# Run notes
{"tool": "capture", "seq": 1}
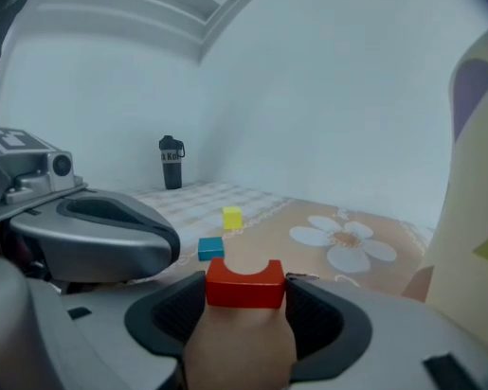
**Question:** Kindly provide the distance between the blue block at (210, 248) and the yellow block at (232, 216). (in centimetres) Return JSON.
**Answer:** {"answer_cm": 8.1}

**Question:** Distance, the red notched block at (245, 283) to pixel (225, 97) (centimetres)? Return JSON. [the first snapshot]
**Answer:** {"answer_cm": 67.8}

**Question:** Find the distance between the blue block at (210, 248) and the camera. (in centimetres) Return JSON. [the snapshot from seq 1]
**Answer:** {"answer_cm": 16.0}

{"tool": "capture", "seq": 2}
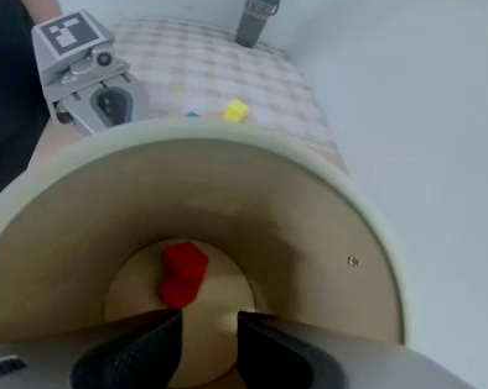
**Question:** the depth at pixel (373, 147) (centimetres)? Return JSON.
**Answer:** {"answer_cm": 36.9}

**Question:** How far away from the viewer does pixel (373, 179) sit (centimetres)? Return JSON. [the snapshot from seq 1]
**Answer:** {"answer_cm": 30.4}

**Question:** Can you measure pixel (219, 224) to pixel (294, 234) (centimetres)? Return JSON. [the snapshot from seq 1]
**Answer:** {"answer_cm": 13.2}

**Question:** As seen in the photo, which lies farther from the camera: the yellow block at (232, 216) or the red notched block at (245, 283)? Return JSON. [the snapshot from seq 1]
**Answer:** {"answer": "yellow block"}

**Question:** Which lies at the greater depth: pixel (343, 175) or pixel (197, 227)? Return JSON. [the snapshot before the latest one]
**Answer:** {"answer": "pixel (343, 175)"}

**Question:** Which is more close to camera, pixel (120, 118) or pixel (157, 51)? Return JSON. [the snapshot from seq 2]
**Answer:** {"answer": "pixel (120, 118)"}

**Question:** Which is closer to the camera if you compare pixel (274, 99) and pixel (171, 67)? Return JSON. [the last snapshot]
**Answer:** {"answer": "pixel (171, 67)"}

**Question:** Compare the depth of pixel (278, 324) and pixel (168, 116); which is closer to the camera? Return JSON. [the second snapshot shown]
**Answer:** {"answer": "pixel (278, 324)"}

